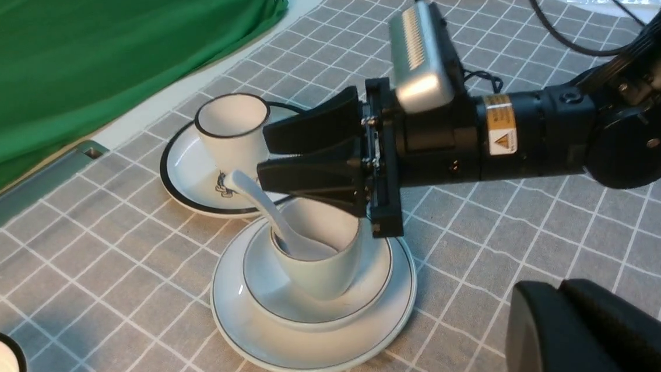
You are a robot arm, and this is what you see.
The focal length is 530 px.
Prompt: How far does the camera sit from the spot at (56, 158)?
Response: ~63.2 centimetres.

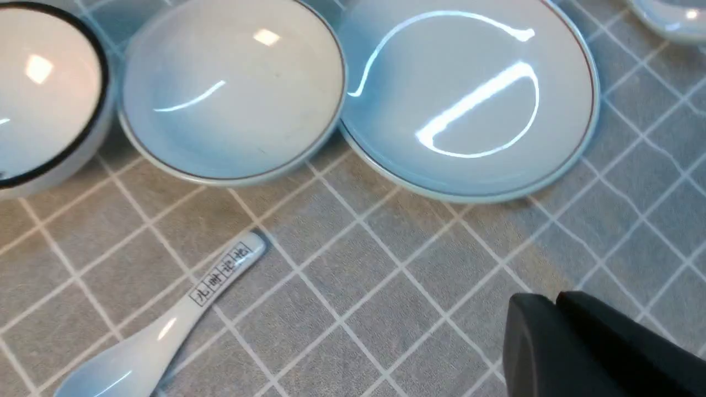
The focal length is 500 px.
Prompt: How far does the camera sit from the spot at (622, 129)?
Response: ~34.2 centimetres.

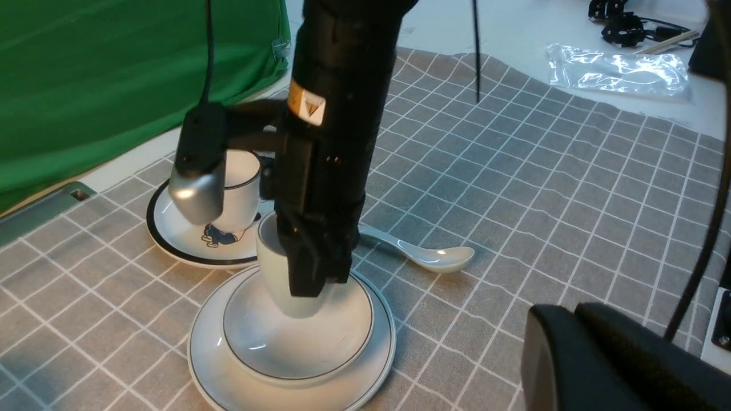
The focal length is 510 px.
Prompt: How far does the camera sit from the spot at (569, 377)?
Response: ~8.8 centimetres.

